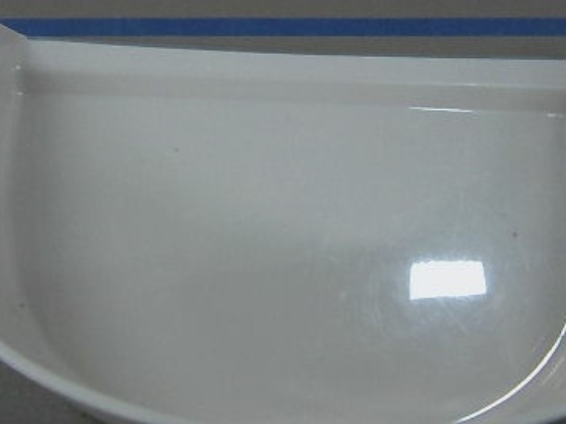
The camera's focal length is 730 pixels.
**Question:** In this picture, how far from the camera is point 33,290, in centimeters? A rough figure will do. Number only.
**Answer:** 23

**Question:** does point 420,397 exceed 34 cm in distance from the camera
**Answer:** nope

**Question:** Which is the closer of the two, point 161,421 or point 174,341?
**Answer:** point 161,421

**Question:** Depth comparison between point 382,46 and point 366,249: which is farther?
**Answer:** point 382,46

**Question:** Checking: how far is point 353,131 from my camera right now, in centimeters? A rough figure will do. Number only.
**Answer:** 26

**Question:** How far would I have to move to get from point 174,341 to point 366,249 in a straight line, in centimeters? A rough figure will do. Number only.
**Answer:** 7

